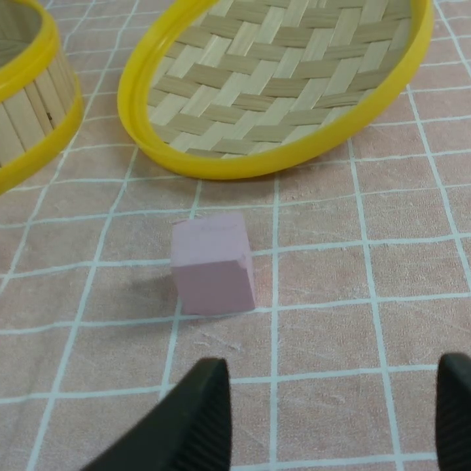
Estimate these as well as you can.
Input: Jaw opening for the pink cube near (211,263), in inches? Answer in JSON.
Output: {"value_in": 1.4}
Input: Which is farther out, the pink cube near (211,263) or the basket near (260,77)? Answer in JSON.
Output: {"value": "basket"}
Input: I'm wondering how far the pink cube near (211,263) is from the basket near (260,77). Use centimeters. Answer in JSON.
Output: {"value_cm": 20.5}
